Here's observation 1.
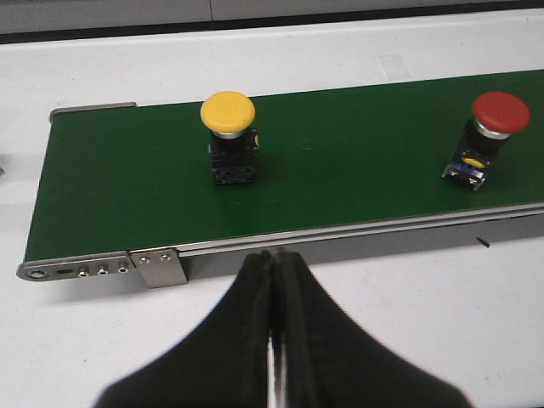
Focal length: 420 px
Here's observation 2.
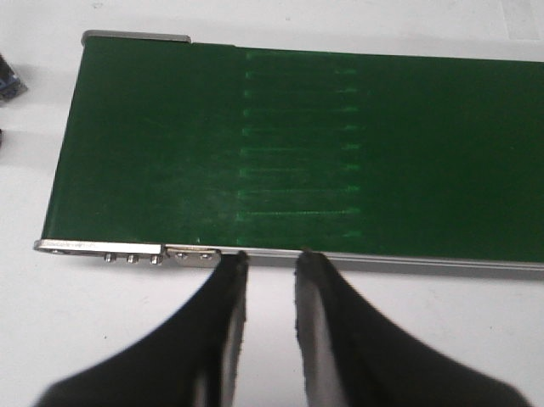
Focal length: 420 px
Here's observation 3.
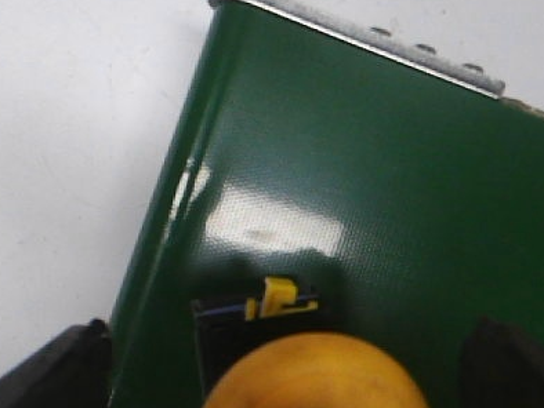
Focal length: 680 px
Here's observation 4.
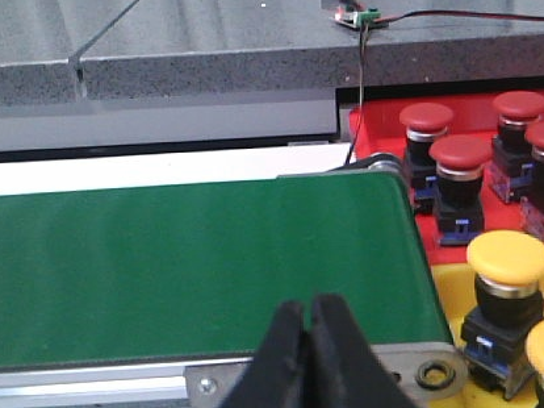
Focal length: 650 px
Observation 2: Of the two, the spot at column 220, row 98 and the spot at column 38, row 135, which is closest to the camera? spot at column 220, row 98
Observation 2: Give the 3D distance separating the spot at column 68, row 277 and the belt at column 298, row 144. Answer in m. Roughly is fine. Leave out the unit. 0.20
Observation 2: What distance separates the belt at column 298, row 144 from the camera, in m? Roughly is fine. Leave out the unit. 0.28
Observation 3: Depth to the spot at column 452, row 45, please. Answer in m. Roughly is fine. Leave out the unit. 0.26
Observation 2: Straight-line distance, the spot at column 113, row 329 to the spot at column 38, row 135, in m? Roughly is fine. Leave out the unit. 0.18
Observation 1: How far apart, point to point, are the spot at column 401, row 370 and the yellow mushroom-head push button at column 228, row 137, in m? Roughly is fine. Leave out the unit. 0.24
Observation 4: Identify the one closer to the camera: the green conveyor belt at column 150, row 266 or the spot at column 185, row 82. green conveyor belt at column 150, row 266
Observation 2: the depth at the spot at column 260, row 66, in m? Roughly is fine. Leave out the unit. 0.30
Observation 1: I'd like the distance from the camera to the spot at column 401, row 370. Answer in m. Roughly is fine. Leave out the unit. 0.07
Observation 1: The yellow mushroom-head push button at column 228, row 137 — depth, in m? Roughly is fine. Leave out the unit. 0.30
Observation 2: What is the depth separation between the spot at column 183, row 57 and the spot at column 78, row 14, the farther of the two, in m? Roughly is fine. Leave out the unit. 0.09
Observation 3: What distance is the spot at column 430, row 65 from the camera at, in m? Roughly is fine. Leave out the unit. 0.18
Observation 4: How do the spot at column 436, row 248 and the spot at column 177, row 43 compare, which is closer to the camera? spot at column 436, row 248
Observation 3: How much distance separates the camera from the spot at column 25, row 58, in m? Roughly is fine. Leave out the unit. 0.23
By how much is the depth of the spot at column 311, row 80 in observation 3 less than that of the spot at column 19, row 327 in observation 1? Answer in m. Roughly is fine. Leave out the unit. 0.17
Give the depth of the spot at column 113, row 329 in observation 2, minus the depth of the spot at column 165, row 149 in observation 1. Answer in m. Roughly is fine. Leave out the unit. -0.06
